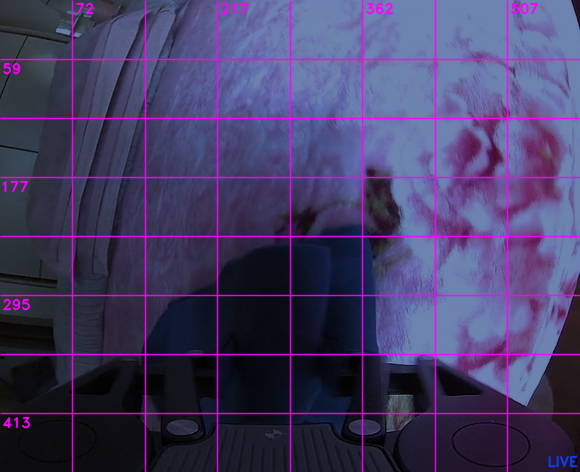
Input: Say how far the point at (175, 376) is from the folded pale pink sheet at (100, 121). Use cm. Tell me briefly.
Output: Roughly 69.8 cm.
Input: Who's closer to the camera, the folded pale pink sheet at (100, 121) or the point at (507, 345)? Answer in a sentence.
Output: I'd say the point at (507, 345).
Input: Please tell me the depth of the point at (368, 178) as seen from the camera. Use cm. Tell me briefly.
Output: Somewhere near 21.4 cm.
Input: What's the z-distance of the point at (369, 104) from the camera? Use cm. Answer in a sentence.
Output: That's 22.0 cm.
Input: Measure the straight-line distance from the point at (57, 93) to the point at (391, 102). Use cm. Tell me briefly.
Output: Close to 76.2 cm.
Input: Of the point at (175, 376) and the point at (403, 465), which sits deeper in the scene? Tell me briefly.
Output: Farther: the point at (175, 376)
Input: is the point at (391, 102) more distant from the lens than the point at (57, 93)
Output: no
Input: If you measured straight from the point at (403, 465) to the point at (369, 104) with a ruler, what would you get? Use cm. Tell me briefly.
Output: Looks like 23.2 cm.
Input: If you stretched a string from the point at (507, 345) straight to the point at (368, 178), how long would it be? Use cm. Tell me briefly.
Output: About 14.2 cm, straight-line.
